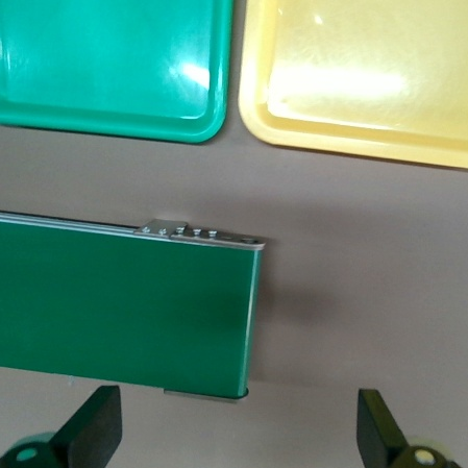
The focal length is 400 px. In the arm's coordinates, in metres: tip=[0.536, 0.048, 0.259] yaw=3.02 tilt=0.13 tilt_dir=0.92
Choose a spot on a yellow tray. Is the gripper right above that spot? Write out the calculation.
Yellow tray: pixel (439, 82)
Spot straight below the gripper: (273, 251)
Error right in the image ≈ 0.154 m
Error up in the image ≈ 0.161 m
Image right, in the arm's axes = (cos(yaw), sin(yaw)) = (cos(3.02), sin(3.02)) = (-0.993, 0.121)
Image up, in the arm's axes = (-sin(yaw), cos(yaw)) = (-0.121, -0.993)
Move = error right × image right + error up × image up = 0.154 × (-0.993, 0.121) + 0.161 × (-0.121, -0.993) = (-0.172, -0.141) m
New position = tip + move = (0.536, 0.048) + (-0.172, -0.141) = (0.364, -0.093) m
Length of the move = √((-0.172)² + (-0.141)²) = 0.222 m
Lined up (within 0.02 m)? 0.222 ≥ 0.02, so no
